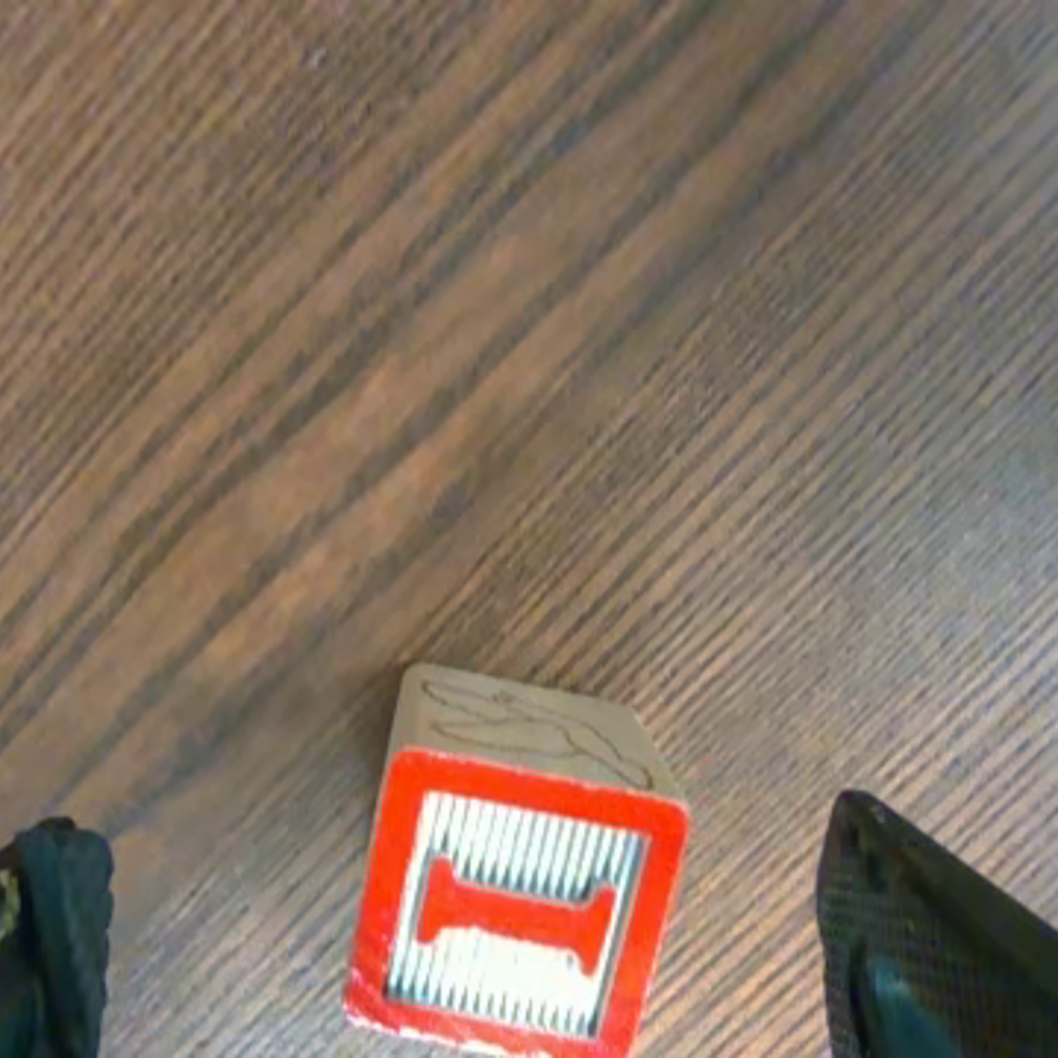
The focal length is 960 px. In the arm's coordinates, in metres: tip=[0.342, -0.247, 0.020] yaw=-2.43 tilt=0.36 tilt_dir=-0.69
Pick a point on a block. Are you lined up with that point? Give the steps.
Block: pixel (530, 833)
Spot straight below the gripper: (420, 868)
Gap right in the image: about 0.011 m
Gap up in the image: about 0.005 m
Image right, in the arm's axes = (cos(yaw), sin(yaw)) = (cos(-2.43), sin(-2.43)) = (-0.757, -0.653)
Image up, in the arm's axes = (-sin(yaw), cos(yaw)) = (0.653, -0.757)
Move = gap right * image right + gap up * image up = 0.011 * (-0.757, -0.653) + 0.005 * (0.653, -0.757) = (-0.005, -0.011) m
New position = tip + move = (0.342, -0.247) + (-0.005, -0.011) = (0.337, -0.258) m
Distance to move = sqrt((-0.005)^2 + (-0.011)^2) = 0.012 m
Lined up (within 0.02 m)? 0.012 < 0.02, so yes
